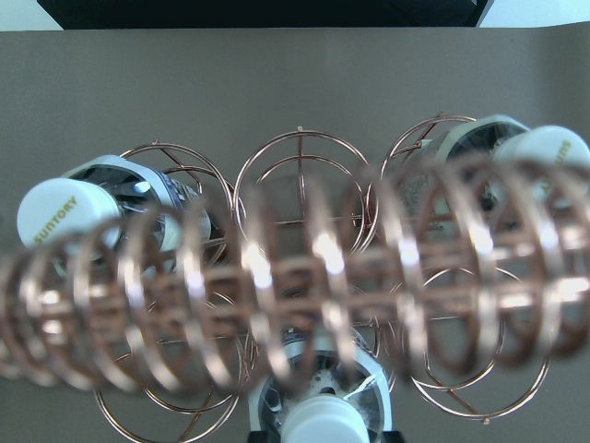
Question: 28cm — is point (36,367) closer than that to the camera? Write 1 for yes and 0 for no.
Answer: 1

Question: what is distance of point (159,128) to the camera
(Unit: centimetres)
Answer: 37.4cm

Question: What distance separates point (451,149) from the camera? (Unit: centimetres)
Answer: 18.9cm

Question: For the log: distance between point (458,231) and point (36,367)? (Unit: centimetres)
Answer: 12.0cm

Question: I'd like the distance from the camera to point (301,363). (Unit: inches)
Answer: 7.0in

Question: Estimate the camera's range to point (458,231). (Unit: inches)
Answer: 4.0in

